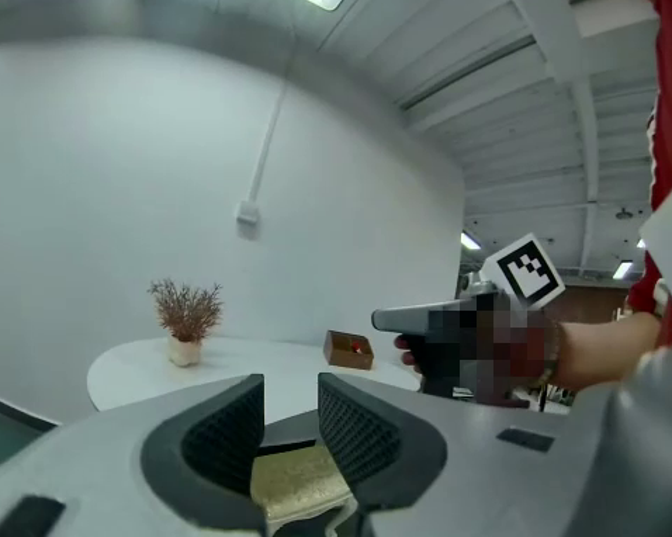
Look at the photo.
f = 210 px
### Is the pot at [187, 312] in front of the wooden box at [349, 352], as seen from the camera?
Yes.

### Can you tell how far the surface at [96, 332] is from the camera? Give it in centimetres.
That's 51.5 centimetres.

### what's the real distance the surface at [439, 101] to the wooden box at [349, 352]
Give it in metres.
Looks like 1.795 metres.

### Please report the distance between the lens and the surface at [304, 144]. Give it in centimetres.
105.4 centimetres from the camera.

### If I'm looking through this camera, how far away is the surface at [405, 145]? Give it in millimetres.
I'd say 1545 millimetres.

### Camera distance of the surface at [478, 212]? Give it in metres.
Depth: 3.144 metres.

